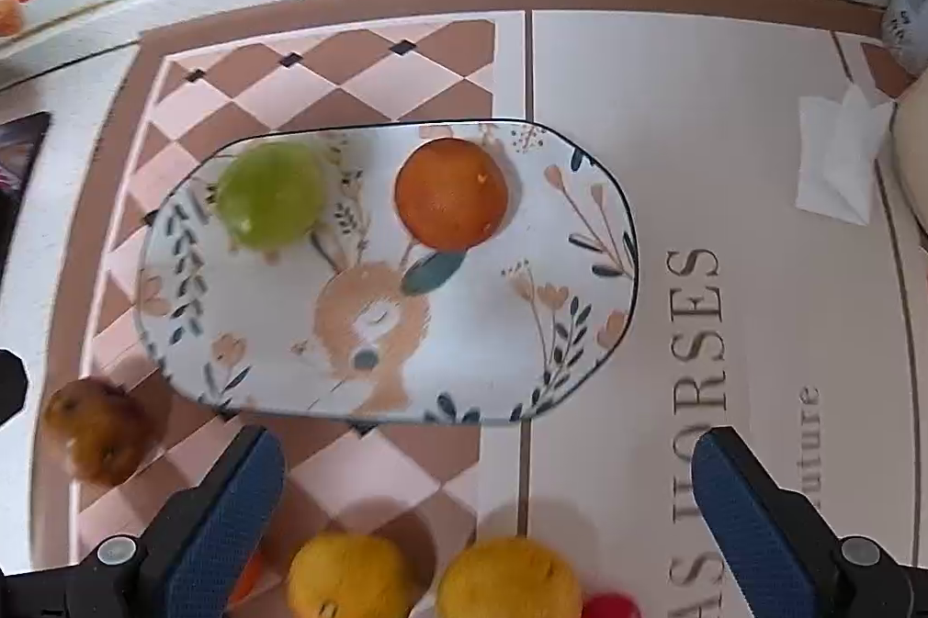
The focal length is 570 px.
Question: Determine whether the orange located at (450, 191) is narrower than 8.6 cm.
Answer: yes

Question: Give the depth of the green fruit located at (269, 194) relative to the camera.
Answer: 26.6 cm

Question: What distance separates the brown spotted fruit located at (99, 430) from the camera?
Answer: 23.8 cm

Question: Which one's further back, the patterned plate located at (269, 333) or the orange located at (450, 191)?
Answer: the patterned plate

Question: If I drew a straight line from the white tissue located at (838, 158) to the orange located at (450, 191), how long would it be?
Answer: 22.1 cm

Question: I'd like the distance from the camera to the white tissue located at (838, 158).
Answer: 27.7 cm

